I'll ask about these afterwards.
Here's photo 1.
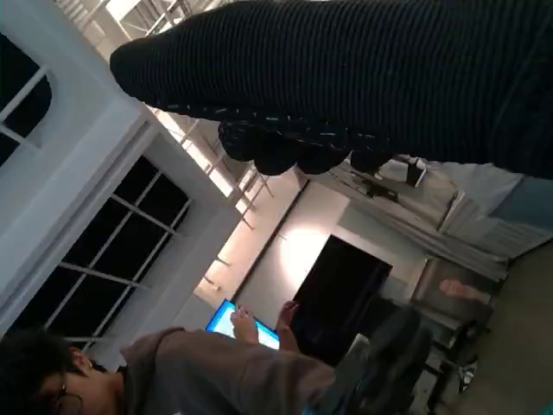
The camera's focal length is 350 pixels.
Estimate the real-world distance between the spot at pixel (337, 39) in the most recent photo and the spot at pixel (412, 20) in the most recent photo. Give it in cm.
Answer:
1.2
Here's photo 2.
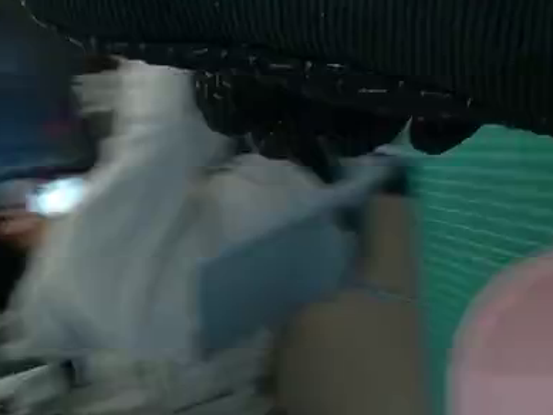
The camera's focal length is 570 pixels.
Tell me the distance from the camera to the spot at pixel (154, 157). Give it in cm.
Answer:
81.1
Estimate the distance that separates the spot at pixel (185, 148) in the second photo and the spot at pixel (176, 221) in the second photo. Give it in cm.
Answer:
12.6
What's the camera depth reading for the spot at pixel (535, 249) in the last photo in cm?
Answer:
42.7
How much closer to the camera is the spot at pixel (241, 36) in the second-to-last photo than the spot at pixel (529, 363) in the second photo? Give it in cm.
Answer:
19.7
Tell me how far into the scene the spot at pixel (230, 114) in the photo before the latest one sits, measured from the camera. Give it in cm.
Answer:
7.5
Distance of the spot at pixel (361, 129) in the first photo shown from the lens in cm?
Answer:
6.4
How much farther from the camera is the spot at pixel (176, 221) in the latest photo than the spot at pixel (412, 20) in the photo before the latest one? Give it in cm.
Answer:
82.4
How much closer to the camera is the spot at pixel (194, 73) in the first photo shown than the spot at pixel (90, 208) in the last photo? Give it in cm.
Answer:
78.5
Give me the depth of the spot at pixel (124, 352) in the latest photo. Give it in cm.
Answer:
95.6
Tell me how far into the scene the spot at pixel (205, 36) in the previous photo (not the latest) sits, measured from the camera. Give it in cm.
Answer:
7.1
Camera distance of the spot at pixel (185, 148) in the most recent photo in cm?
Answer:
81.3
